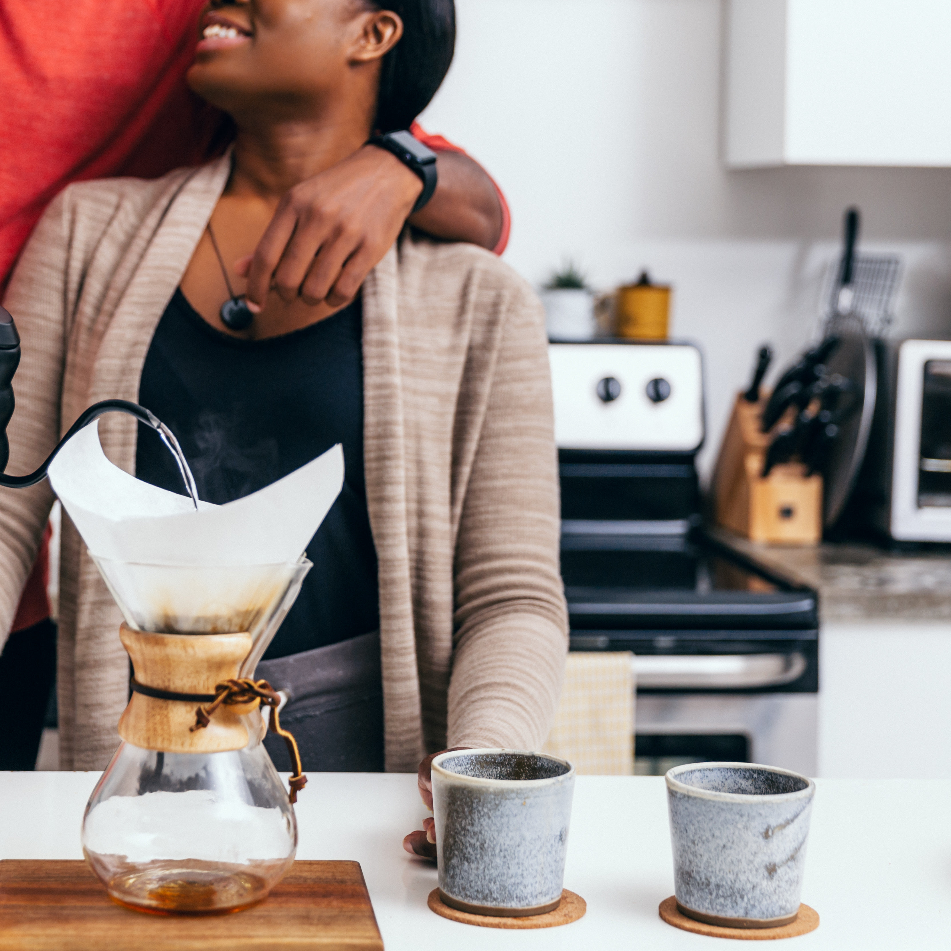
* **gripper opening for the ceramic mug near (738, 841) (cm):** 8.1
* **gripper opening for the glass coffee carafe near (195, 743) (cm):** 10.4
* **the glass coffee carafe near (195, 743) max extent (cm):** 20.4
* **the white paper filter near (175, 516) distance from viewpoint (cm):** 108.9
